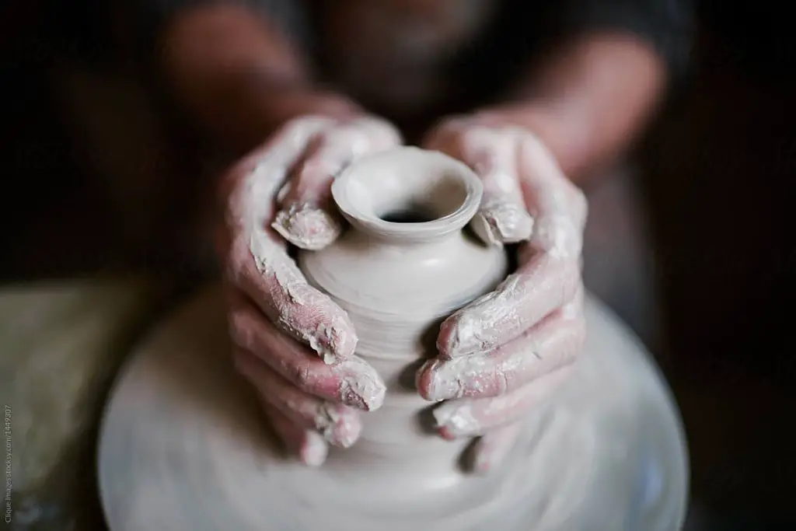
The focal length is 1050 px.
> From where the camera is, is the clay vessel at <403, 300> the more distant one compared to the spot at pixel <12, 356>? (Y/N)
N
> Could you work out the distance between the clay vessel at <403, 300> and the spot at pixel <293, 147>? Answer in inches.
4.3
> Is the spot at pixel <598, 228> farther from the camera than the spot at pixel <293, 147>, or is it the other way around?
spot at pixel <598, 228>
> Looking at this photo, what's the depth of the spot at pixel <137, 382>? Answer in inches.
20.1
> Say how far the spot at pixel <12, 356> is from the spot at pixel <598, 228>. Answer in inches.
13.2
